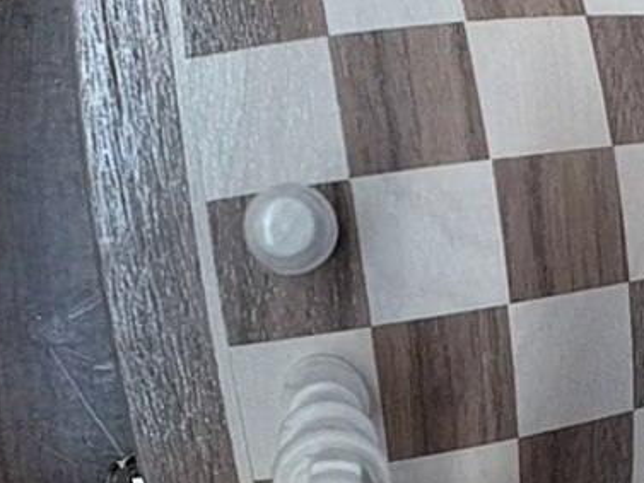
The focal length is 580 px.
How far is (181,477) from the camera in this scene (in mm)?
118

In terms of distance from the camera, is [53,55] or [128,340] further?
[53,55]

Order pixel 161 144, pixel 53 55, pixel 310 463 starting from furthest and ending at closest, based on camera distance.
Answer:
pixel 53 55, pixel 161 144, pixel 310 463

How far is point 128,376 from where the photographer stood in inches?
4.61

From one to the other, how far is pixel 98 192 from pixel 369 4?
70mm

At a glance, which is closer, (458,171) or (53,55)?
(458,171)

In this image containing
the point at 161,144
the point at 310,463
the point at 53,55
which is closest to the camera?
the point at 310,463

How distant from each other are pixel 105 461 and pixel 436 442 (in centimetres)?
8.8

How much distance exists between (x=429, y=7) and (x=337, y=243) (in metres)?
0.05

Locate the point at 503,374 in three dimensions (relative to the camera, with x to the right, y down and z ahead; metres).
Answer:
(0.039, 0.028, 0.118)

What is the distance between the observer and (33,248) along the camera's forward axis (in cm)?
14.0

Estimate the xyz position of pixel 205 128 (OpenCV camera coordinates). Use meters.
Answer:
(-0.024, -0.023, 0.116)

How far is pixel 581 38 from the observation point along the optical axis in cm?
11.7

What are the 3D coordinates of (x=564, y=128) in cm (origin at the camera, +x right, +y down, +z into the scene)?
(5.3, -2.5, 11.7)

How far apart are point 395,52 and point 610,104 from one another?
0.164ft

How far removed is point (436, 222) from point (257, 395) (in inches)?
2.03

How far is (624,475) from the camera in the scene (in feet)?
0.39

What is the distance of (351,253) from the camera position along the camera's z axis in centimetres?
11.8

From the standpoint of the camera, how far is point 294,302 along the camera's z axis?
4.62 inches

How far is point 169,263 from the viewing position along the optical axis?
11.7 centimetres

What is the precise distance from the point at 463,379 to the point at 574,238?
0.128 ft

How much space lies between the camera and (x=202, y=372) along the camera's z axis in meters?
0.12

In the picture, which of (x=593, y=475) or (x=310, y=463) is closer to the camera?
(x=310, y=463)
